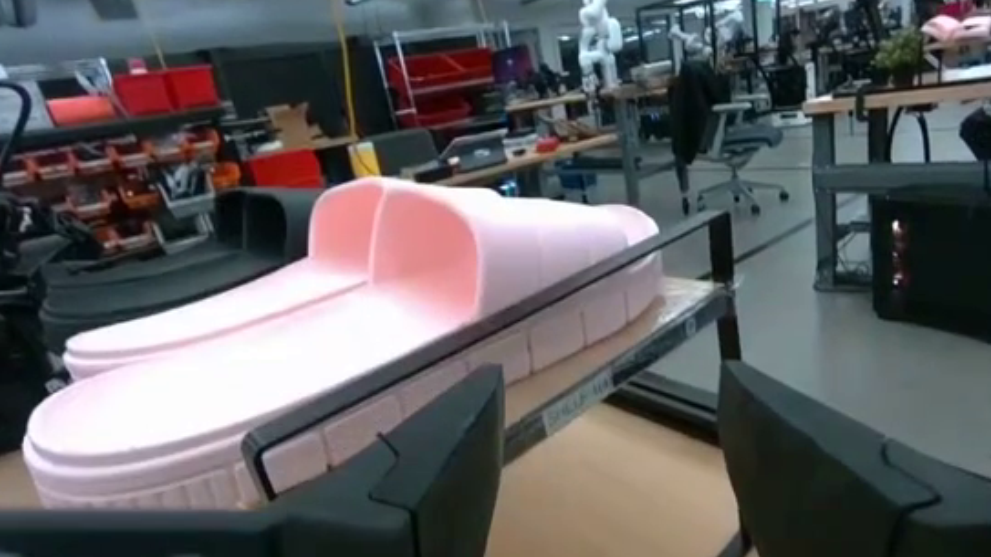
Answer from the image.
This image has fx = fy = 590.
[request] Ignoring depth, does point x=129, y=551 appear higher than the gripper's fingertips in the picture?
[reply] No.
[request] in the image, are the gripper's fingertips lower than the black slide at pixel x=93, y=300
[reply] Yes.
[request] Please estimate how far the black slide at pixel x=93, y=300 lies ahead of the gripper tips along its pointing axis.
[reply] 0.213 metres ahead.
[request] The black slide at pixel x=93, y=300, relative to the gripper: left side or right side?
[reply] Left, judging by the image.
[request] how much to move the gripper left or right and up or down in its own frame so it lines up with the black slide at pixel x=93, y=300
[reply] It's 0.273 metres to the left and 0.069 metres down in the gripper's frame.
